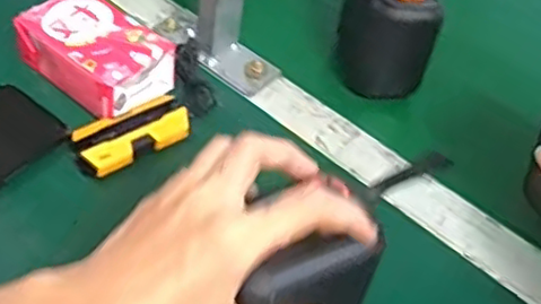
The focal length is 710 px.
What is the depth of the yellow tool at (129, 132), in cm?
47.7
